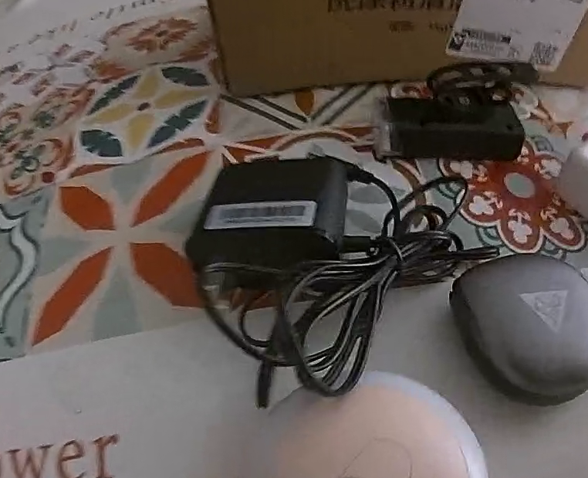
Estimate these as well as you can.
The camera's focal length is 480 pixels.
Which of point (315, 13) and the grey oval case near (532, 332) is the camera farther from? point (315, 13)
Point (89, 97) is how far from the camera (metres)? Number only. 0.285
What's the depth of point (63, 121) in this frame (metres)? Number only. 0.273
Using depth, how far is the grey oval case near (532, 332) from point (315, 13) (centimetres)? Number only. 17.7
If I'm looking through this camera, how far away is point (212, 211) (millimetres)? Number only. 170
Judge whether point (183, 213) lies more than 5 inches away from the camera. Yes
